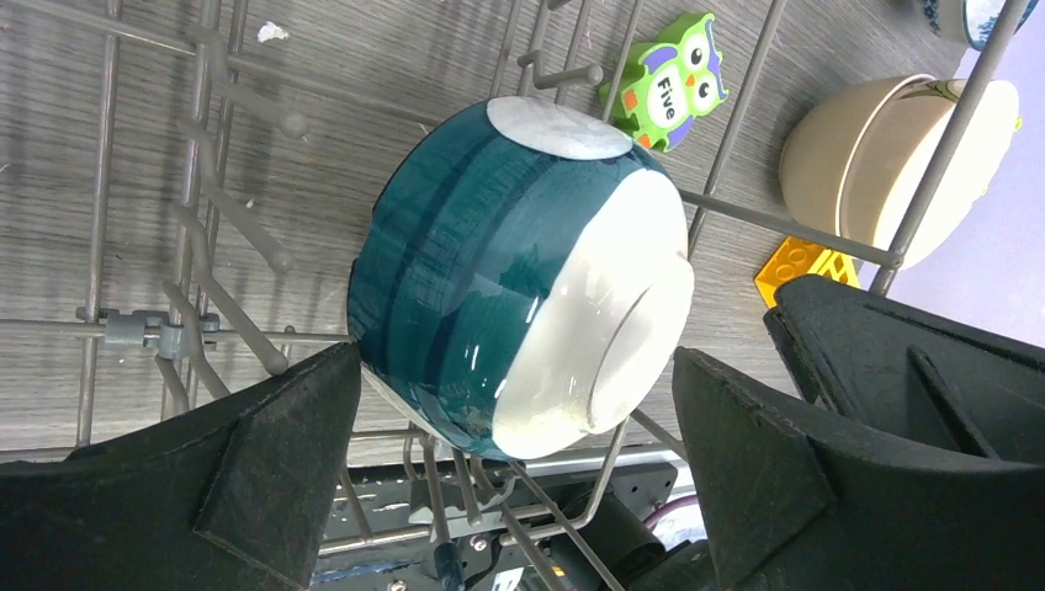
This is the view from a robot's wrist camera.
(1) Which one is more in the foreground, the blue-and-white bowl seen at <520, 286> or the yellow block seen at <800, 257>?
Options: the blue-and-white bowl | the yellow block
Solution: the blue-and-white bowl
(2) Looking at the blue-and-white bowl seen at <520, 286>, how wide is it?
Options: 8.8 cm | 1.9 cm | 4.1 cm
Solution: 8.8 cm
(3) What distance is there between the blue-and-white bowl seen at <520, 286> and the yellow block seen at <800, 257>?
Options: 34.6 cm | 20.6 cm | 97.4 cm | 58.0 cm
Solution: 34.6 cm
